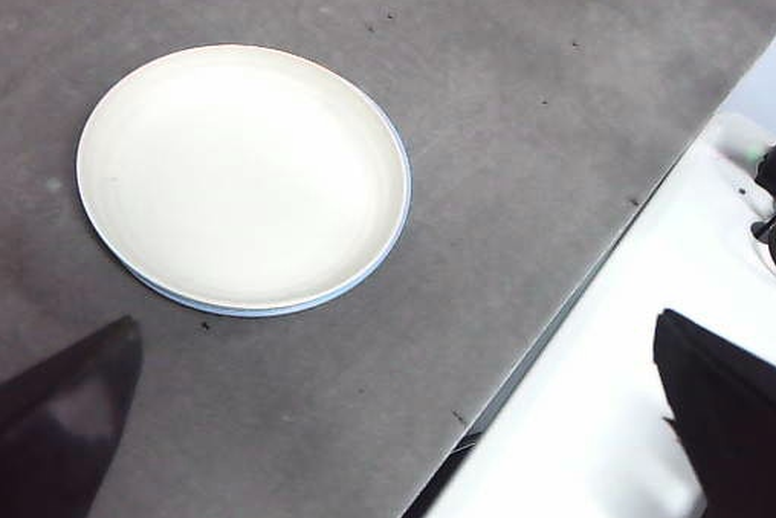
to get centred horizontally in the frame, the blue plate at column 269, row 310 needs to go right.
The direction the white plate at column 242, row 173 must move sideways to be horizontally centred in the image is right.
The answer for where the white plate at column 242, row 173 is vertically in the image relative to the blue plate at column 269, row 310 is up.
